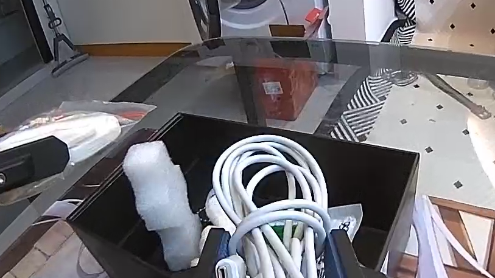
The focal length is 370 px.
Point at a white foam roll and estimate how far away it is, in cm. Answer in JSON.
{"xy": [165, 203], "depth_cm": 21.1}
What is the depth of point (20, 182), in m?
0.145
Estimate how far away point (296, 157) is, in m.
0.154
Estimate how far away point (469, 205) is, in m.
0.249
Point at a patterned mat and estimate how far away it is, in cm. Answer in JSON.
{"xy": [491, 264], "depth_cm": 20.6}
